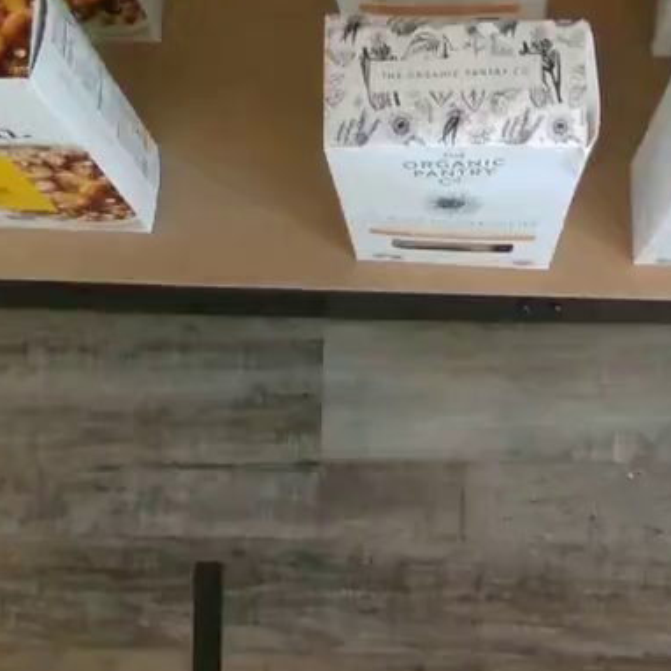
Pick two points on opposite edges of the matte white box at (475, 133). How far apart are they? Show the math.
Real size ≈ 12.3 cm
Edge pixels: (324, 125), (595, 140)
Apparent size = √((595 - 324)² + (140 - 125)²) = 271 px
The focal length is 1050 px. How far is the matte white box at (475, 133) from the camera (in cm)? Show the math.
Distance from the camera = focal length × real size / apparent size = 1050 × 12.3 / 271 = 47.7 cm
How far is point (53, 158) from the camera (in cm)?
54.8
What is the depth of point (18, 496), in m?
0.72
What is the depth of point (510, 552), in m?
0.69
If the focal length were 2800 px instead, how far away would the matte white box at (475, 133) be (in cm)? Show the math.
Distance from the camera = focal length × real size / apparent size = 2800 × 12.3 / 271 = 127.1 cm
